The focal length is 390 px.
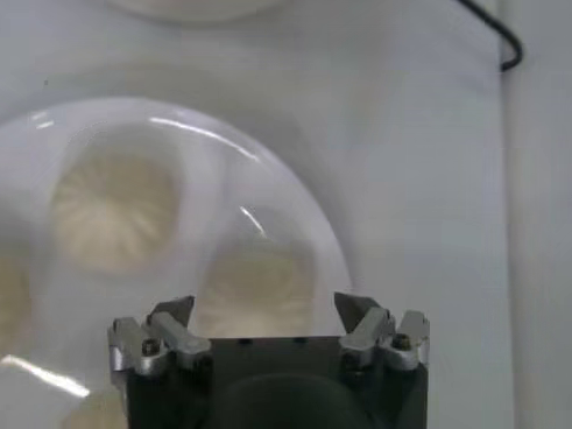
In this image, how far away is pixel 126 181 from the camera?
0.888 ft

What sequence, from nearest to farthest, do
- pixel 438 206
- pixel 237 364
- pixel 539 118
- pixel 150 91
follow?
pixel 237 364 < pixel 150 91 < pixel 438 206 < pixel 539 118

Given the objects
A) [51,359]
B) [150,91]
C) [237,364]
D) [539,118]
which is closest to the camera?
[237,364]

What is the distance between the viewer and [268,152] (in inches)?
11.16

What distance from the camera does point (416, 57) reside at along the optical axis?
1.198 ft

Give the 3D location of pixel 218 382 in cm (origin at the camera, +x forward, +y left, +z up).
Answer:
(13.8, 2.5, -6.2)

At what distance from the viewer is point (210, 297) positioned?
278 millimetres

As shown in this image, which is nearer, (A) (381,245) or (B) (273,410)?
(B) (273,410)

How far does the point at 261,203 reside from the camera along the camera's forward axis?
28.9 centimetres

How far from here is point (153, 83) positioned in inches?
11.76

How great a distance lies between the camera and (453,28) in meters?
0.381

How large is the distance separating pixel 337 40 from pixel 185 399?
0.319 m

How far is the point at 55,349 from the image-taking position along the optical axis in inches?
9.72

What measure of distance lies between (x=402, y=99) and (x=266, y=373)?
0.946 ft

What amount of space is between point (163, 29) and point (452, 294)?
0.326 metres

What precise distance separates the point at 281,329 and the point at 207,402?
0.525ft

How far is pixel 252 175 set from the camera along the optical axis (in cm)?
28.7

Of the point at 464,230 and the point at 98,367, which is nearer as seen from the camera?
the point at 98,367

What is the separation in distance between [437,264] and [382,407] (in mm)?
223

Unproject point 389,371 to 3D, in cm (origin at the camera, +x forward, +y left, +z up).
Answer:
(15.2, -4.0, -6.1)

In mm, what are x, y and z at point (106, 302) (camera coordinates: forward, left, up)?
(260, 127, -62)

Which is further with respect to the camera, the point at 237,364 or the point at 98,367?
the point at 98,367

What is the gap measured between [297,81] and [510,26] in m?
0.233
